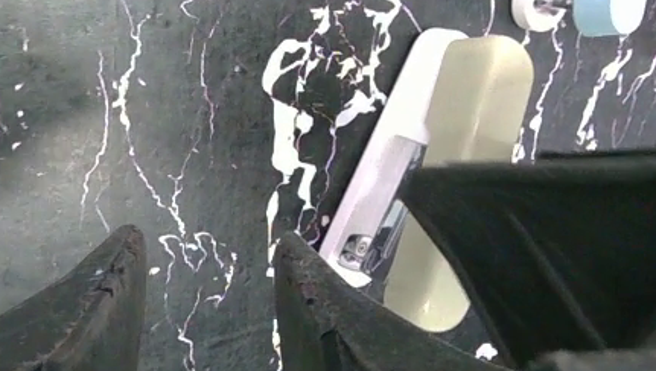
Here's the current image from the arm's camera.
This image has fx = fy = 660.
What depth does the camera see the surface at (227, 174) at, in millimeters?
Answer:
Somewhere near 223 millimeters.
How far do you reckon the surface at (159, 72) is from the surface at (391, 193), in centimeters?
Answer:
About 11.5 centimeters, straight-line.
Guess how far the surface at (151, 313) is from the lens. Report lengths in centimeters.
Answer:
It's about 22.2 centimeters away.
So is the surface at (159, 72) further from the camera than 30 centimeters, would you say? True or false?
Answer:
False.
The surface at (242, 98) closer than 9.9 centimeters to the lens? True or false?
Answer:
False.
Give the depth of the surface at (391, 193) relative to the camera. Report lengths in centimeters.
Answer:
Maybe 27.2 centimeters.
